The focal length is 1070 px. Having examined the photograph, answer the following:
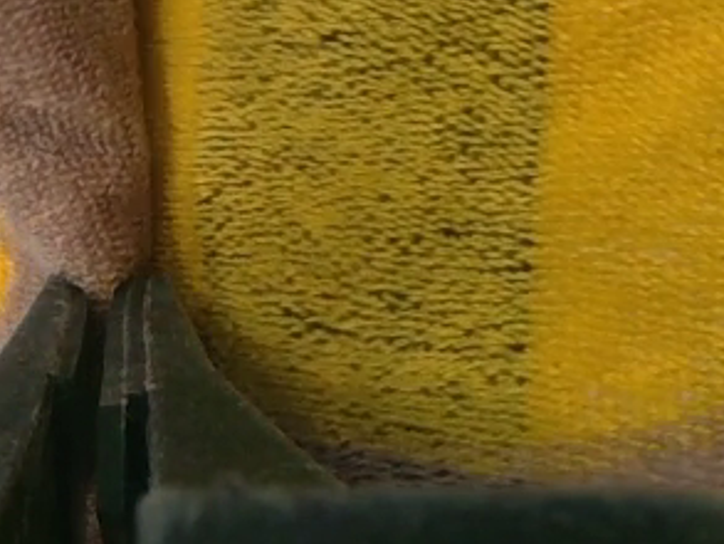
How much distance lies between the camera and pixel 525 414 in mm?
122

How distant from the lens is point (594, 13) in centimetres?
11.3

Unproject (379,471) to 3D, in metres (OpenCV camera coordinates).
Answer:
(0.001, 0.023, 0.131)

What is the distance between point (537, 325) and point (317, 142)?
0.033 meters

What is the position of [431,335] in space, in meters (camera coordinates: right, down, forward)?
(0.007, 0.007, 0.126)

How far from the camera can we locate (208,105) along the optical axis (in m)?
0.137

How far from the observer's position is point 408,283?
0.127 m

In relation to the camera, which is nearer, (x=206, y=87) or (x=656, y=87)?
(x=656, y=87)

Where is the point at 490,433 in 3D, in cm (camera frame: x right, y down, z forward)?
(1.3, 1.7, 12.4)

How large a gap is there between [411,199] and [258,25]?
0.096 feet

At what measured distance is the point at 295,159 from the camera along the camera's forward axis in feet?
0.433

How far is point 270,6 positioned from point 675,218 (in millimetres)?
53

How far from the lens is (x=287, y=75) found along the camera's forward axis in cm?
13.1

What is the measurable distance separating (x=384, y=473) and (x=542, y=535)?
0.096 metres

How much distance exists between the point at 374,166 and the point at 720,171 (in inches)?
1.47

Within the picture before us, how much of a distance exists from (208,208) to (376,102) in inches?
1.07

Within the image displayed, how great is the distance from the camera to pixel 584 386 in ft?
0.387

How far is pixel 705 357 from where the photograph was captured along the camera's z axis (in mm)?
111

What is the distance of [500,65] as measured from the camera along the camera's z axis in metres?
0.119
